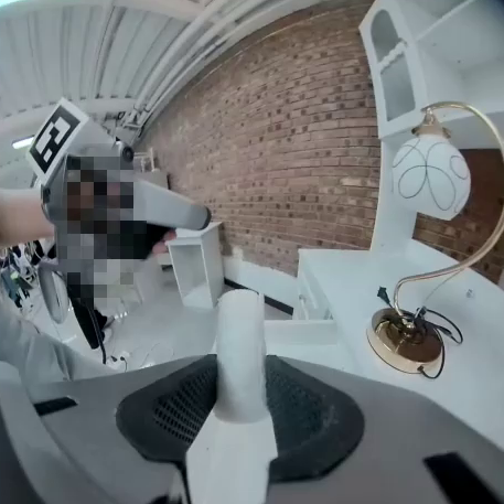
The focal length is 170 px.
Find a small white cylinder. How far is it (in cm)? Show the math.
Pixel: (240, 318)
Edge pixels: (217, 356), (265, 356)
Size in pixels = 265 - 217 = 48 px
Real size ≈ 3.4 cm
Distance from the camera = focal length * real size / size in pixels = 170 * 3.4 / 48 = 12.0 cm
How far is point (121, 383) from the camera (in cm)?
6.0
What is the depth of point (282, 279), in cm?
147.4
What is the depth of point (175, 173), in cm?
215.0
